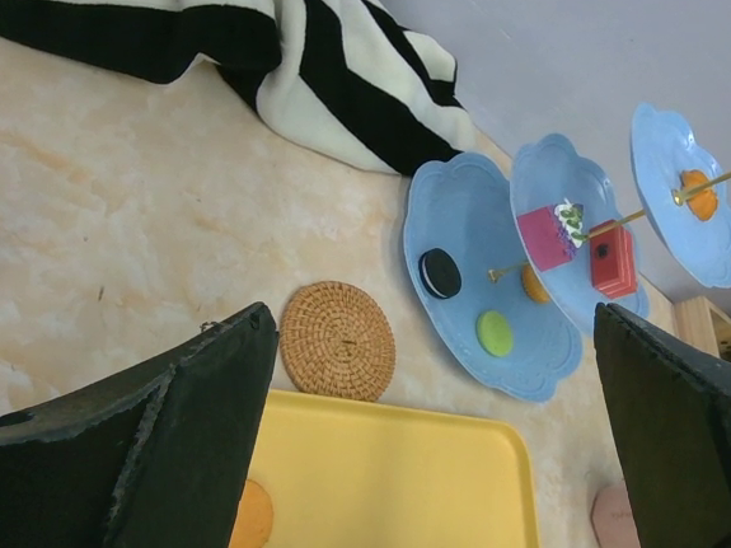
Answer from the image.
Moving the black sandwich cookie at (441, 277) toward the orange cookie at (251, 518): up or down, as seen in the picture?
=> down
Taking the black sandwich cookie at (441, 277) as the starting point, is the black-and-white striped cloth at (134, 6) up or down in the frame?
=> up
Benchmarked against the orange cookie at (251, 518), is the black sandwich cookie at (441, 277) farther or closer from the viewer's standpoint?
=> farther
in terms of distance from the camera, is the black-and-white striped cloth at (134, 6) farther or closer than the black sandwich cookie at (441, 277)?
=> closer
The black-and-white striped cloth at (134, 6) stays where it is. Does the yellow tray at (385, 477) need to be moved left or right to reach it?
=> left
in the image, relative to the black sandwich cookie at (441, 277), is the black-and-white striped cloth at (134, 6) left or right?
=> left
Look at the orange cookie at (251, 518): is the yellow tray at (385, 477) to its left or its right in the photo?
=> right
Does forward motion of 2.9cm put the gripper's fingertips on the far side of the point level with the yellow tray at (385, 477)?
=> no
